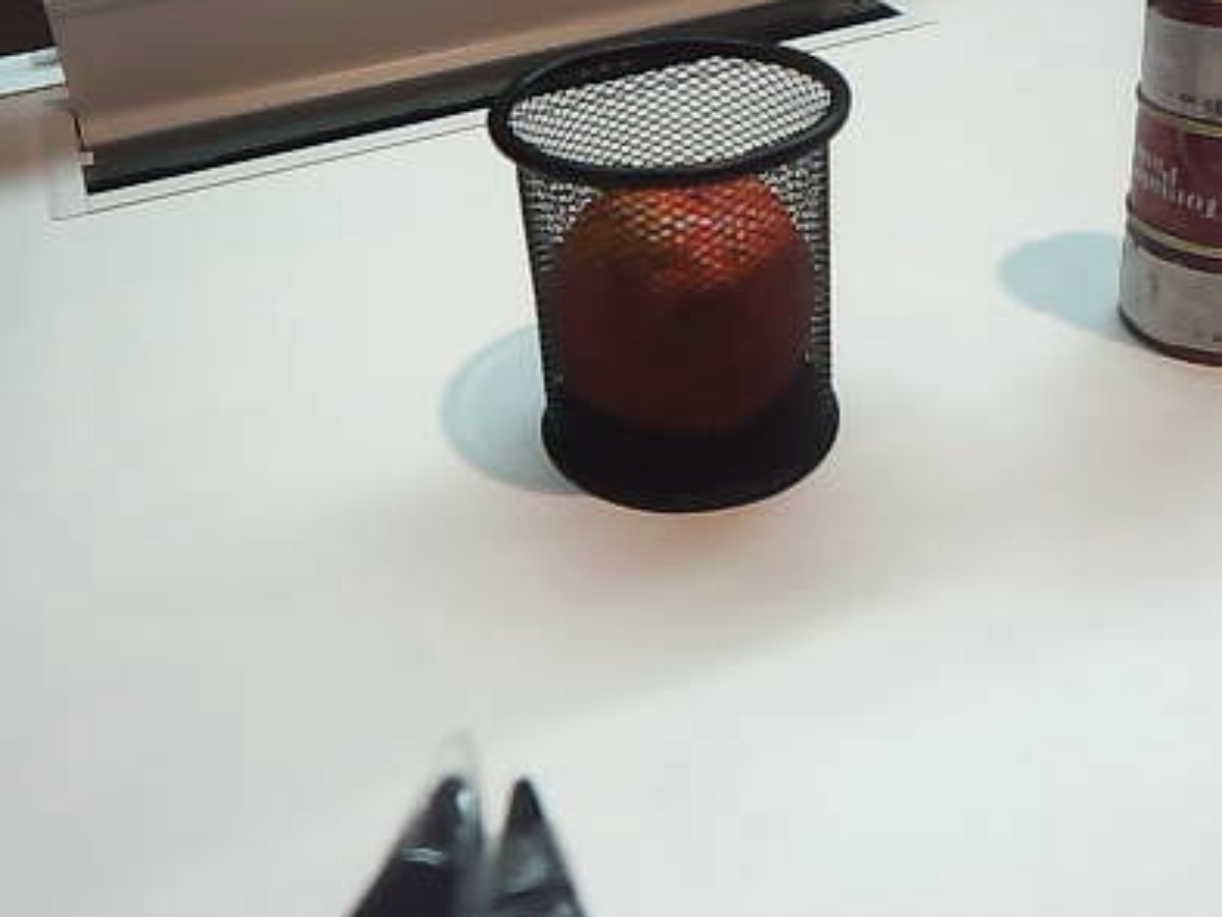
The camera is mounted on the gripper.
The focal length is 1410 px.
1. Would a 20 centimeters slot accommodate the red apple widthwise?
Yes
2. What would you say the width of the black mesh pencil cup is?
Around 7.6 centimeters
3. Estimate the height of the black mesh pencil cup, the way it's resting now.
Around 9.6 centimeters
